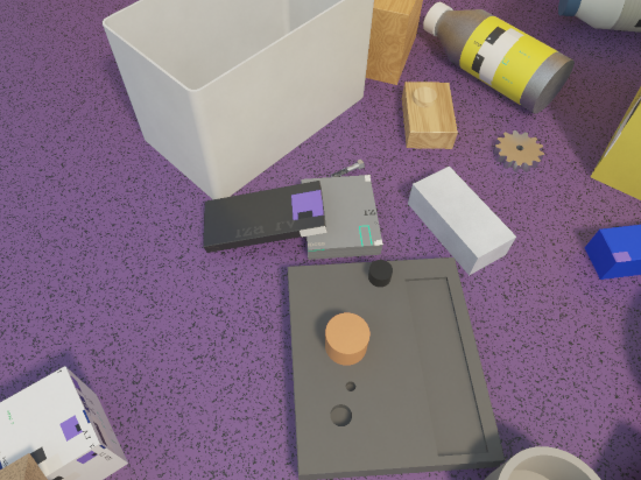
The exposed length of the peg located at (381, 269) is 0.011 m.
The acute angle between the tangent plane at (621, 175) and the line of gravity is 0 deg.
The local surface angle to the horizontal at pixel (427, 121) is 0 deg.
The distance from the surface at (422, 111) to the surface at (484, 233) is 0.140 m.
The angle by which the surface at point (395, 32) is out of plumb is 0 deg.
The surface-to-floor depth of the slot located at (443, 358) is 0.003 m.
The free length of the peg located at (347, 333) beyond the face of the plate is 0.020 m.
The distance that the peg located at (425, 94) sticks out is 0.006 m.
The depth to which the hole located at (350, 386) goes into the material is 0.005 m.
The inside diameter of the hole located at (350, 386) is 0.007 m.
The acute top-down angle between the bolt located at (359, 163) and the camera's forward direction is 58 deg.
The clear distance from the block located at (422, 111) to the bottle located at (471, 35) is 0.031 m.
